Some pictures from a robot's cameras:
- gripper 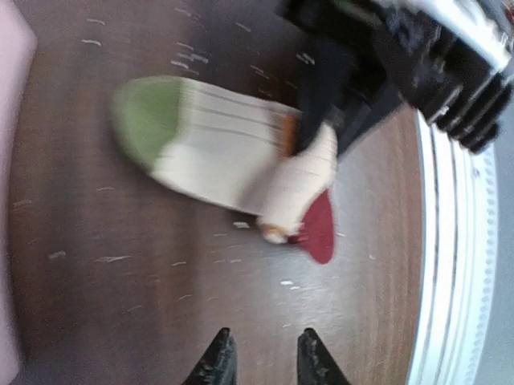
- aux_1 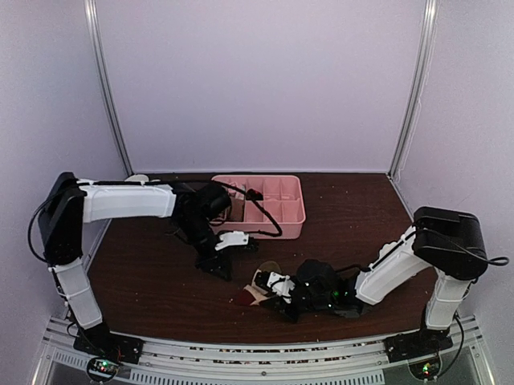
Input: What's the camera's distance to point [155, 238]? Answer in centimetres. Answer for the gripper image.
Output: 16.3 centimeters
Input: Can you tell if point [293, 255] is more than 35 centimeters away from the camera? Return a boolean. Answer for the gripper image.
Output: False
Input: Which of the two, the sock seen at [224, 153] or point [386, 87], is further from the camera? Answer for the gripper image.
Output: The sock seen at [224, 153]
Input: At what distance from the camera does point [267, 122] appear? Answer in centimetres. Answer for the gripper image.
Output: 17.9 centimeters
